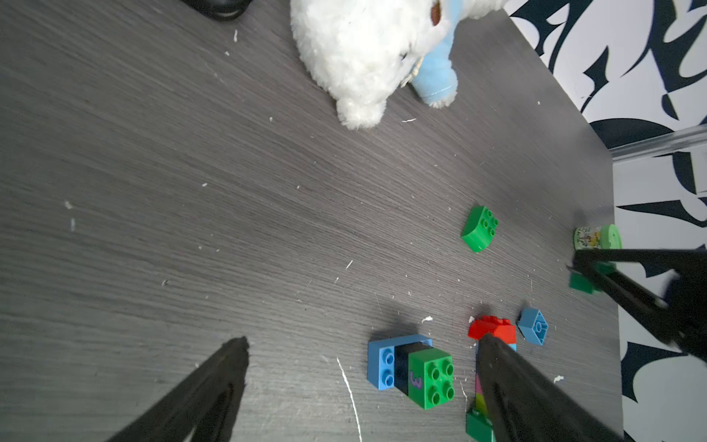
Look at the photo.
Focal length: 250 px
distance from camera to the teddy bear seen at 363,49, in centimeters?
17.6

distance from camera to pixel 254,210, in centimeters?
19.4

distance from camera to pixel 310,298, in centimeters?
20.8

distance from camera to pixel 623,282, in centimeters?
21.9

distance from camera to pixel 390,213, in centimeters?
26.2

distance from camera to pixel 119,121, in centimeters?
15.9

